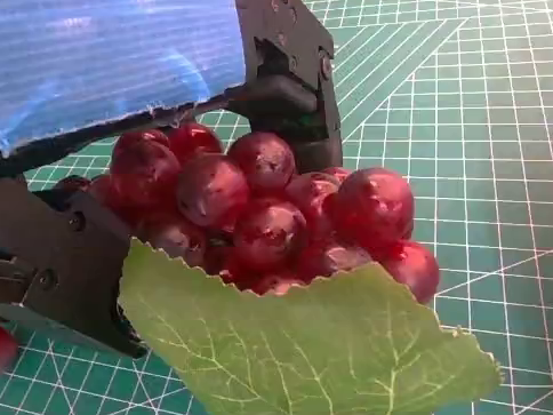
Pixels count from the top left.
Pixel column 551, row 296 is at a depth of fourteen centimetres.
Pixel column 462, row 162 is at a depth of eighteen centimetres.
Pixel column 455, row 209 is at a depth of sixteen centimetres.
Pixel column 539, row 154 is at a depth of seventeen centimetres.
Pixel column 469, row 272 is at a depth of fourteen centimetres.
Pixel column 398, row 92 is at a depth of twenty-one centimetres.
